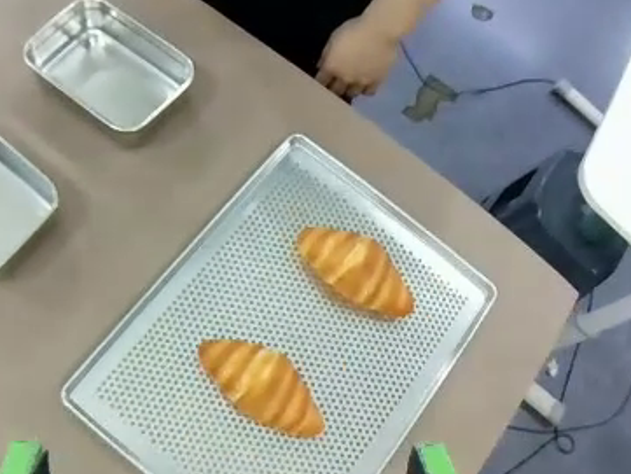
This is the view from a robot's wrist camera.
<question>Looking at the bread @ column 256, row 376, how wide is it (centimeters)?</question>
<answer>Approximately 6.9 cm.</answer>
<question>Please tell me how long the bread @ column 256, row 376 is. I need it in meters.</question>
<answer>Best guess, 0.137 m.</answer>
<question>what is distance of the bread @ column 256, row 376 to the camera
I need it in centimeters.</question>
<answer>Roughly 60.6 cm.</answer>
